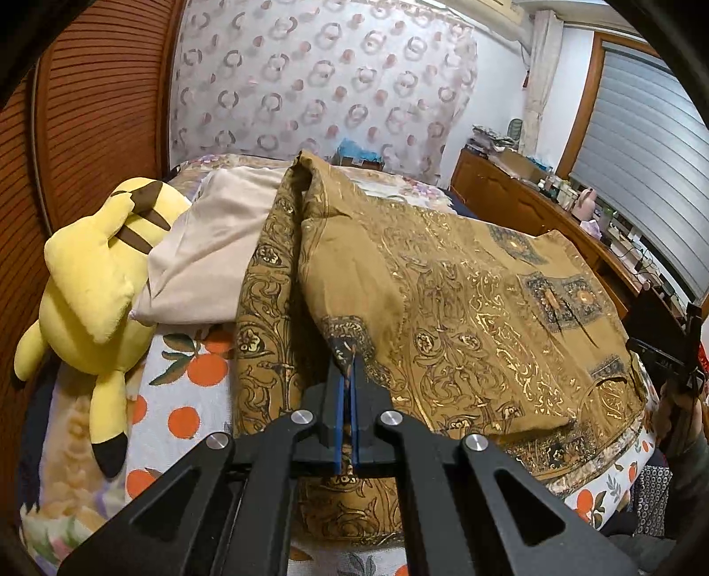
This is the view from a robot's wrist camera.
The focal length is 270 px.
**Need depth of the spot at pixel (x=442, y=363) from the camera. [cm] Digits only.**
18

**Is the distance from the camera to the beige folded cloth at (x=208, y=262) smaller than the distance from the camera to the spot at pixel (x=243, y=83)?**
Yes

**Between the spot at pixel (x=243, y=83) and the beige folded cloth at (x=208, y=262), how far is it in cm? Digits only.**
193

